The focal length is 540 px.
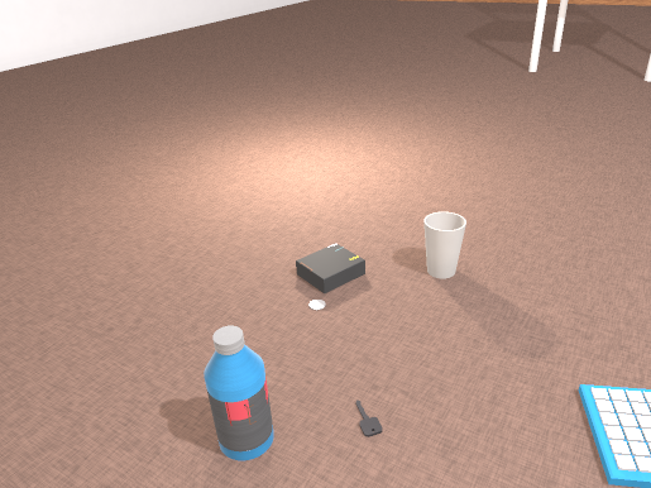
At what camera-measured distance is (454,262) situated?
85.9cm

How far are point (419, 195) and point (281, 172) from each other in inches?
13.44

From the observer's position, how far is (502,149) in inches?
53.05

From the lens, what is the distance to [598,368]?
0.682 metres

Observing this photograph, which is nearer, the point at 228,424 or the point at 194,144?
the point at 228,424

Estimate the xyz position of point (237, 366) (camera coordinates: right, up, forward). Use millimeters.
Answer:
(-88, -121, 537)

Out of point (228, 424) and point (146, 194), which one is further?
point (146, 194)

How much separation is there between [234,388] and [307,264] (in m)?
0.363

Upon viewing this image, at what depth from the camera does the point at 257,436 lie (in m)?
0.577

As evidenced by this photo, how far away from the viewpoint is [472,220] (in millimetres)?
1037

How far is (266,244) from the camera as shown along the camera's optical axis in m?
0.996

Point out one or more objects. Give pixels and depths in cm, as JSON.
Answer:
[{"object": "key", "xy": [368, 424], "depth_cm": 61.8}, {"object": "box", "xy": [330, 267], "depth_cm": 86.5}, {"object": "cup", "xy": [443, 243], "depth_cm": 83.2}, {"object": "bottle", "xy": [238, 396], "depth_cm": 53.9}]

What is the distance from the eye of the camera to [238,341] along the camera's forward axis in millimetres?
531

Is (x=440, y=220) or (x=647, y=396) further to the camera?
(x=440, y=220)

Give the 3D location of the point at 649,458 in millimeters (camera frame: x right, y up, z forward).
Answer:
(329, -218, 546)

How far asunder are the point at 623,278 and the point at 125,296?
0.791 metres

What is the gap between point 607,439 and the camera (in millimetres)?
572

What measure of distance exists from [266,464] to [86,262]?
22.50 inches
